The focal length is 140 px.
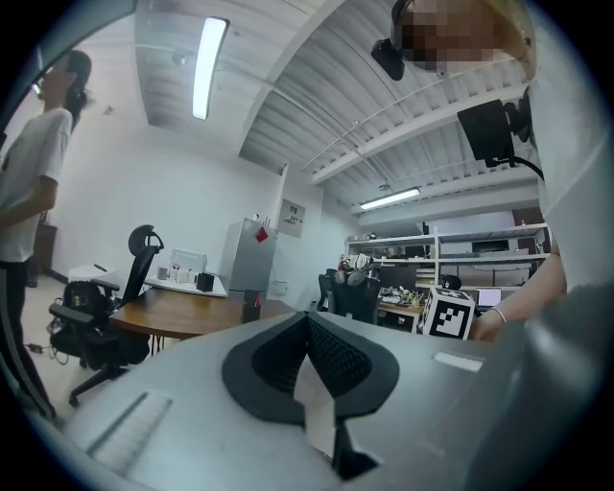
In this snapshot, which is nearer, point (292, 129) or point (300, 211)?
point (292, 129)

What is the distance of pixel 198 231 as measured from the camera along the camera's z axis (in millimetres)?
1757

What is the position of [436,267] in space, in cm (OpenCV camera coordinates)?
(218.6, 40.7, 195.3)

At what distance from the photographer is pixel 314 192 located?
289.1cm

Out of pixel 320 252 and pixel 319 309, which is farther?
pixel 320 252

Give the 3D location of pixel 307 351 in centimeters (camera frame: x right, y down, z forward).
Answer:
(0.1, 8.5, 9.8)

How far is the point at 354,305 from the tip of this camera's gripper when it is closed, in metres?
1.475

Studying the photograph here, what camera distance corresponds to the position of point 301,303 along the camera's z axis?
258.4 centimetres

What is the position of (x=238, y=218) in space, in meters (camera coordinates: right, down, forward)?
(-1.067, -0.391, 2.130)

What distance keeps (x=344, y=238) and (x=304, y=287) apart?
1.742 metres

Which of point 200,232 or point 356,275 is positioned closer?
point 356,275

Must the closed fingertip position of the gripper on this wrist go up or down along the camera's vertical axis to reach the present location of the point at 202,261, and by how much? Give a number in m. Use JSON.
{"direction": "down", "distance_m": 0.116}

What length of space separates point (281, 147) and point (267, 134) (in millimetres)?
335

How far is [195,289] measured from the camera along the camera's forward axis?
2.902 ft

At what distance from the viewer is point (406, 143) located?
1651 millimetres

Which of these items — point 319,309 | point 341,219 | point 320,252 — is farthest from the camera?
point 341,219

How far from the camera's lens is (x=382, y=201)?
259.0 cm

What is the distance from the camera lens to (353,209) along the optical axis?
12.889ft

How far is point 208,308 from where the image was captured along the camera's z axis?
26.95 inches

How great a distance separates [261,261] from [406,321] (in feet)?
9.871

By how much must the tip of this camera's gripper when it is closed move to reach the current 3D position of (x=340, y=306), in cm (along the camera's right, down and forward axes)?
(36.3, 65.1, 139.8)

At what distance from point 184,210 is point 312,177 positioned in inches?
93.82

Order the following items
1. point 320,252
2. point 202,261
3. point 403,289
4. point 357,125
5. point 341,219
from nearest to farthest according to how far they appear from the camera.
point 202,261
point 357,125
point 403,289
point 320,252
point 341,219

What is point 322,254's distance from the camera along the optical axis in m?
3.116

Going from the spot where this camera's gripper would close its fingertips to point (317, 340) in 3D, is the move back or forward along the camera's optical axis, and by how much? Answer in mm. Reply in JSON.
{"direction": "back", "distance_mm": 19}

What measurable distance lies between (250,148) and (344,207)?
2663 millimetres

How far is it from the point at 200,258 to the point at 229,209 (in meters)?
1.134
